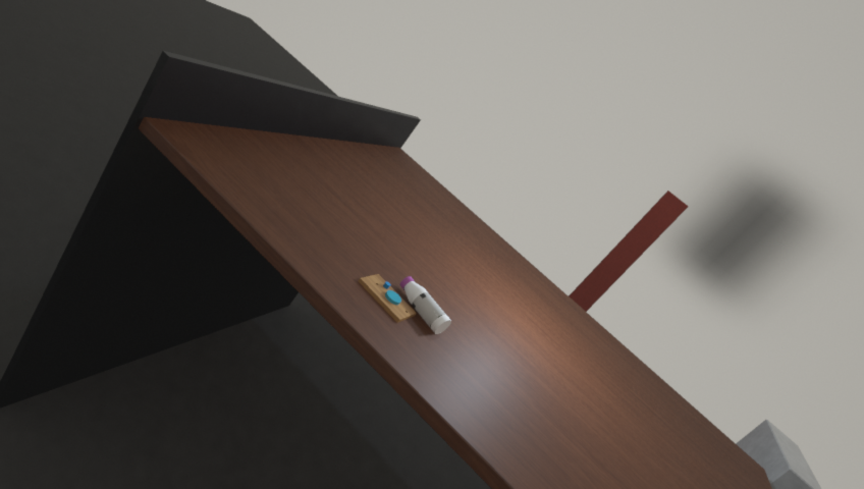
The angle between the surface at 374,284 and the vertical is 89°.
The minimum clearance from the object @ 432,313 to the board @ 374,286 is 0.4 in.
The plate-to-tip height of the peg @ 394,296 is 0.3 in.
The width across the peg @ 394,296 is 1.4 in.
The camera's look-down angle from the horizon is 19°.
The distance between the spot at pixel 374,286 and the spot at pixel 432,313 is 5.1 in.
